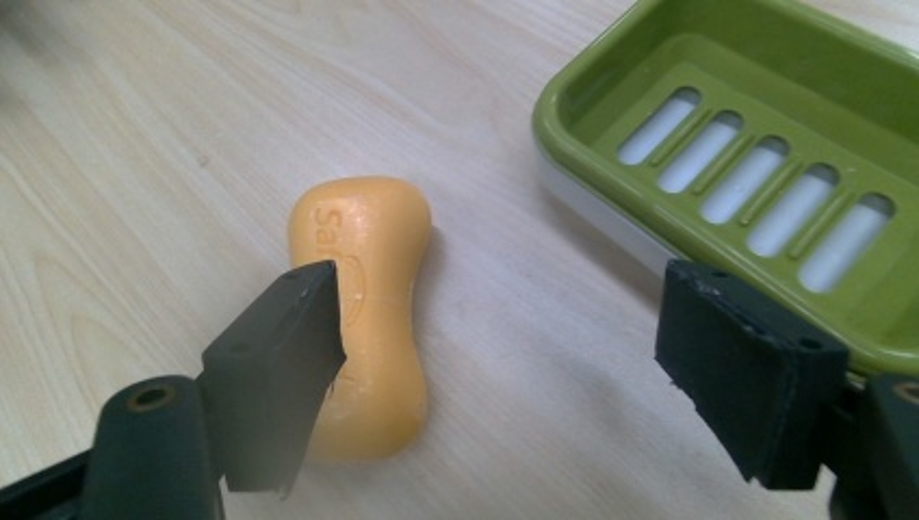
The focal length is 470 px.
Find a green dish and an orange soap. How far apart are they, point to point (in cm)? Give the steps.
Green dish: pixel (761, 163), depth ≈ 16.2 cm
Orange soap: pixel (360, 315), depth ≈ 13.7 cm
Offset in the image plane ≈ 14.2 cm
Depth offset = 16.2 - 13.7 = 2.5 cm
Straight-line distance = √(offset in the image plane² + depth offset²) = √(14.2² + 2.5²) = 14.4 cm
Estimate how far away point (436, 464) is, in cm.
14.8
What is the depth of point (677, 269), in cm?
8.9
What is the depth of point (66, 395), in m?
0.177
